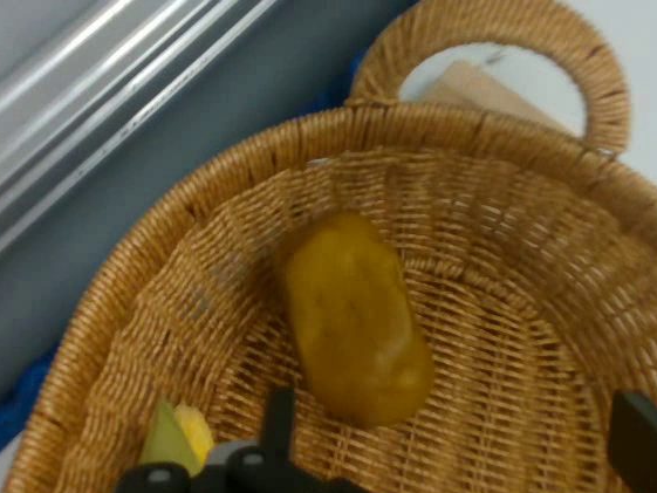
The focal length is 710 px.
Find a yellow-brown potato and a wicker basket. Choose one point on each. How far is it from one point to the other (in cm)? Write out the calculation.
Yellow-brown potato: pixel (363, 351), depth ≈ 26.6 cm
Wicker basket: pixel (556, 269), depth ≈ 30.0 cm
Difference across the image ≈ 8.9 cm
Depth difference = 30.0 − 26.6 = 3.4 cm
Distance = √(difference across the image² + depth difference²) = √(8.9² + 3.4²) = 9.5 cm
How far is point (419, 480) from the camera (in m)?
0.291
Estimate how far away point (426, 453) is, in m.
0.295
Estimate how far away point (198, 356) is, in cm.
29.7
